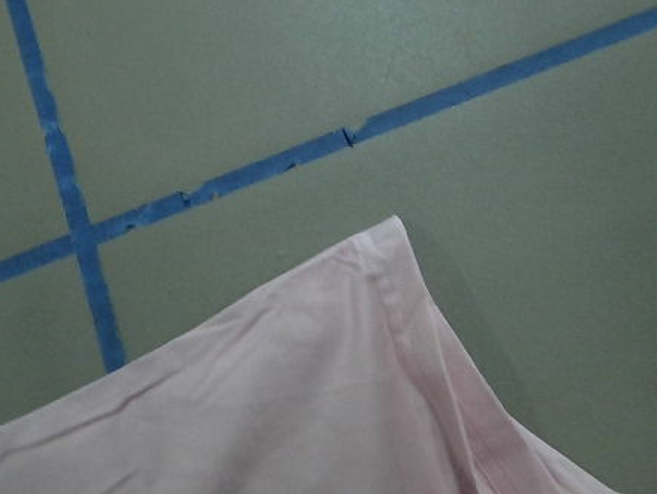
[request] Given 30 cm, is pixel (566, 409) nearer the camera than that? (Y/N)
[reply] Y
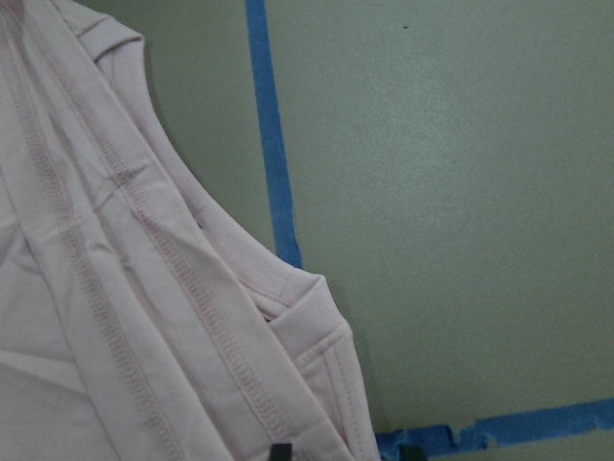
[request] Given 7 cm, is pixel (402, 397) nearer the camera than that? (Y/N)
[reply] N
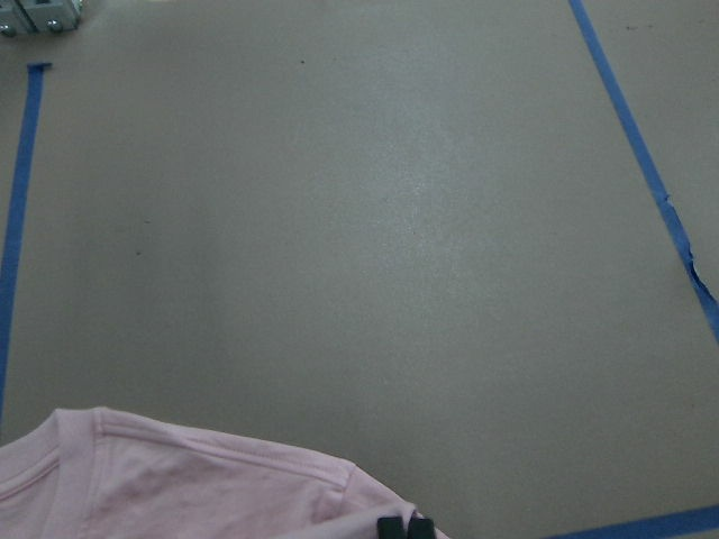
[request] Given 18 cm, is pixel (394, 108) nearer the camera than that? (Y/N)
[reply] N
